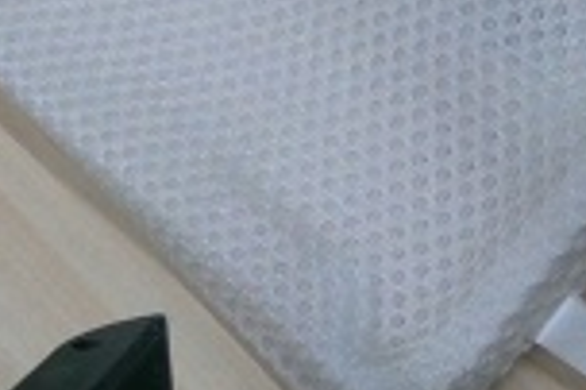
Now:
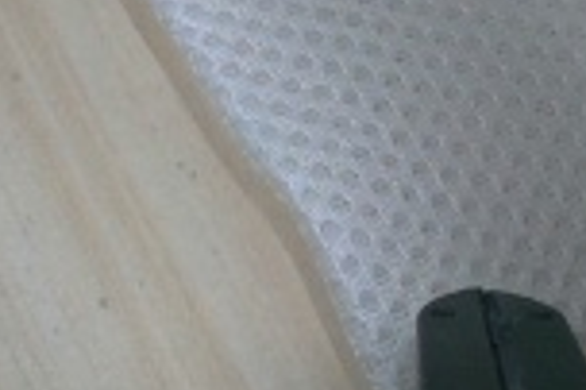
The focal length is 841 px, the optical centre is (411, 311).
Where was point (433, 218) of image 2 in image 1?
[56, 18]
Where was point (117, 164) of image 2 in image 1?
out of view
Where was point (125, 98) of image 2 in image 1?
out of view
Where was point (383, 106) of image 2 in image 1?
out of view
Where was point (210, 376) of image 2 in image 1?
out of view
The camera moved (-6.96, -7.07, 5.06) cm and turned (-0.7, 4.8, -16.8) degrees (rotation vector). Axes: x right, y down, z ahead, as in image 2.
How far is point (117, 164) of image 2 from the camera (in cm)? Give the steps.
Same point in image 1: out of view, so can't triangulate
Estimated depth ≈ 11.9 cm
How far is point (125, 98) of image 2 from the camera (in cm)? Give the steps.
Same point in image 1: out of view, so can't triangulate
Estimated depth ≈ 12.0 cm
